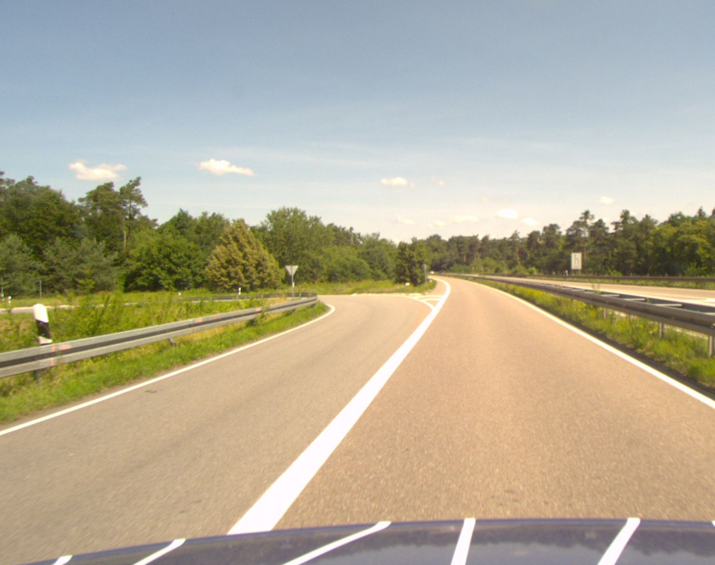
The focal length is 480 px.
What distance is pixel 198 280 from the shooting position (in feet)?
279

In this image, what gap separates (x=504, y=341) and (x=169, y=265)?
79.0 metres

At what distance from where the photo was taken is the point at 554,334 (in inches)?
454

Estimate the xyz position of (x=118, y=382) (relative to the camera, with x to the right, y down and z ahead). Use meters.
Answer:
(-3.51, 1.55, 8.63)

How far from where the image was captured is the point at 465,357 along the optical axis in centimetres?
924

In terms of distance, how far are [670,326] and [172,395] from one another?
7.88 meters

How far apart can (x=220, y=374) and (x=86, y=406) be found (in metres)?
2.24

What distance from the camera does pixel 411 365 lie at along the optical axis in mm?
8766

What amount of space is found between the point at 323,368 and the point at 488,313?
33.3 ft

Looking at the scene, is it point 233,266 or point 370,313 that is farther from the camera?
point 233,266

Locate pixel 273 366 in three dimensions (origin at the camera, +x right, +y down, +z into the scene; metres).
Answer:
(-1.47, 1.62, 10.10)

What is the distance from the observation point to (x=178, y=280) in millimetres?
84700

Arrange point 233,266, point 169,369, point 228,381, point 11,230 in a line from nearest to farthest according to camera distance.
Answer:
point 228,381, point 169,369, point 233,266, point 11,230

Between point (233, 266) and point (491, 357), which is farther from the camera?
point (233, 266)

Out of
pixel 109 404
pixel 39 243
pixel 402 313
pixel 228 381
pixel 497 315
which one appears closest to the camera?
pixel 109 404

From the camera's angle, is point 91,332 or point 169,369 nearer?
point 169,369

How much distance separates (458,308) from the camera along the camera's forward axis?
2150 centimetres

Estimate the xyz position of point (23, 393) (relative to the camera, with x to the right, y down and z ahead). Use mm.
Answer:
(-4227, 1473, 7698)

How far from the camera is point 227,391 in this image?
810 cm

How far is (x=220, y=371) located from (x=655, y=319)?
26.5ft

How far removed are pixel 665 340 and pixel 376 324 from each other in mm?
9820

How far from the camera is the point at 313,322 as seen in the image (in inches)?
766

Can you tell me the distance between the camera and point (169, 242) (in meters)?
83.3
